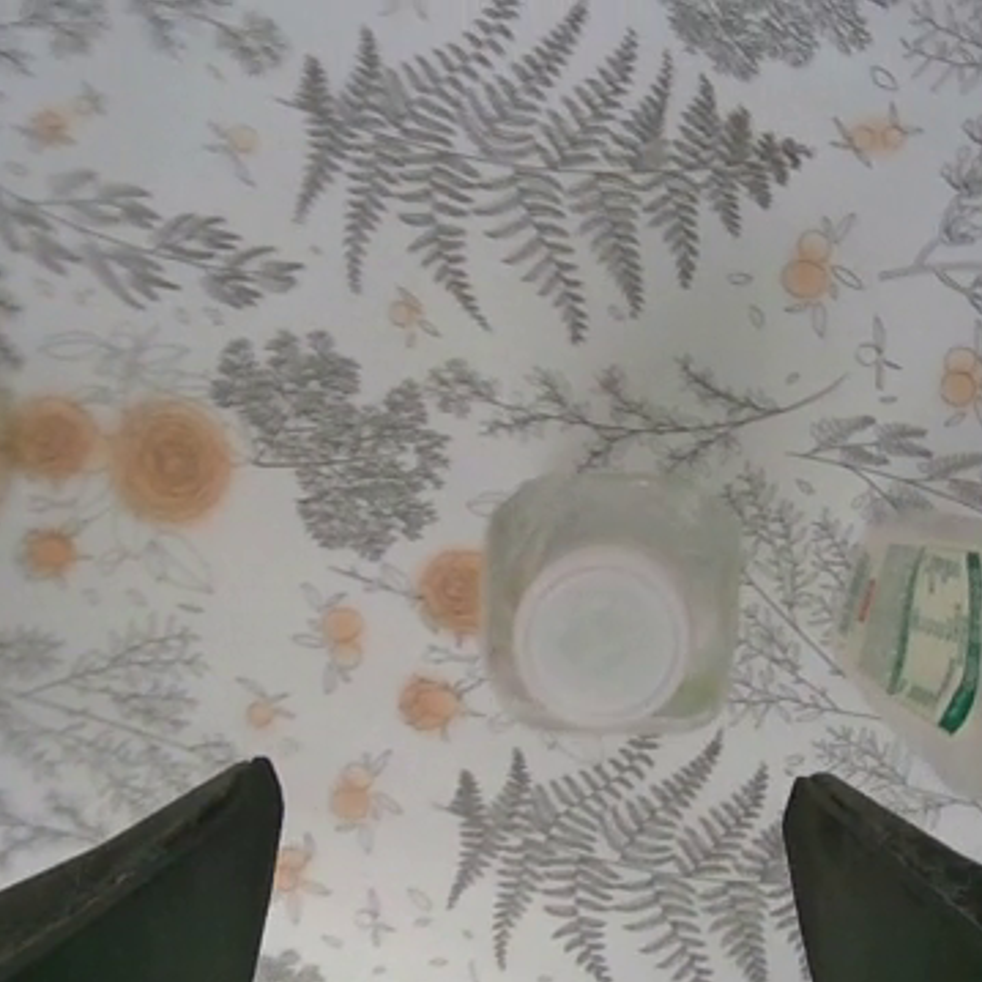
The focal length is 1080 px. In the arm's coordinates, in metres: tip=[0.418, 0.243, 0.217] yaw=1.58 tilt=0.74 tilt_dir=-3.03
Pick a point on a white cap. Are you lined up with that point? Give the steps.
White cap: at (600, 627)
Spot straight below the gripper: (557, 721)
Gap right in the image ≈ 0.007 m
Gap up in the image ≈ 0.018 m
Image right, in the arm's axes = (cos(yaw), sin(yaw)) = (cos(1.58), sin(1.58)) = (-0.009, 1.000)
Image up, in the arm's axes = (-sin(yaw), cos(yaw)) = (-1.000, -0.009)
Move = gap right * image right + gap up * image up = 0.007 * (-0.009, 1.000) + 0.018 * (-1.000, -0.009) = (-0.018, 0.007) m
Target = tip + move = (0.418, 0.243) + (-0.018, 0.007) = (0.400, 0.250) m
Distance to move = sqrt((-0.018)^2 + 0.007^2) = 0.019 m
Lined up (within 0.02 m)? 0.019 < 0.02, so yes
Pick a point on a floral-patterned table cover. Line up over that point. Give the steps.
Floral-patterned table cover: at (332, 269)
Spot straight below the gripper: (557, 721)
Gap right in the image ≈ -0.086 m
Gap up in the image ≈ 0.114 m
Image right, in the arm's axes = (cos(yaw), sin(yaw)) = (cos(1.58), sin(1.58)) = (-0.009, 1.000)
Image up, in the arm's axes = (-sin(yaw), cos(yaw)) = (-1.000, -0.009)
Move = gap right * image right + gap up * image up = -0.086 * (-0.009, 1.000) + 0.114 * (-1.000, -0.009) = (-0.113, -0.087) m
Target = tip + move = (0.418, 0.243) + (-0.113, -0.087) = (0.305, 0.156) m
Distance to move = sqrt((-0.113)^2 + (-0.087)^2) = 0.143 m
Lined up before the move (within 0.02 m)? 0.143 >= 0.02, so no
